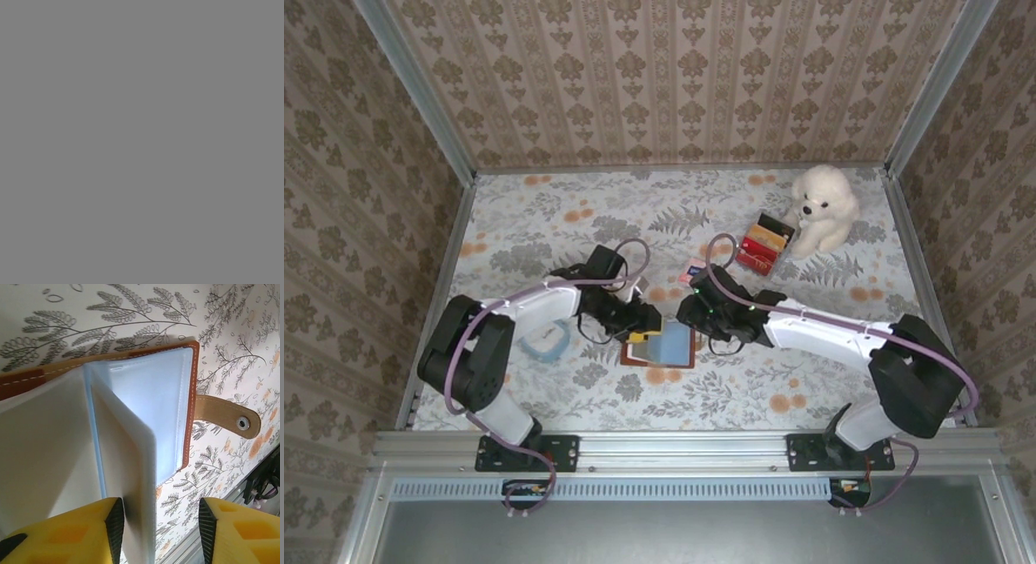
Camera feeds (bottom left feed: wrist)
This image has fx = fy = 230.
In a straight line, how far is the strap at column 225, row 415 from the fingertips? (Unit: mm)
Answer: 92 millimeters
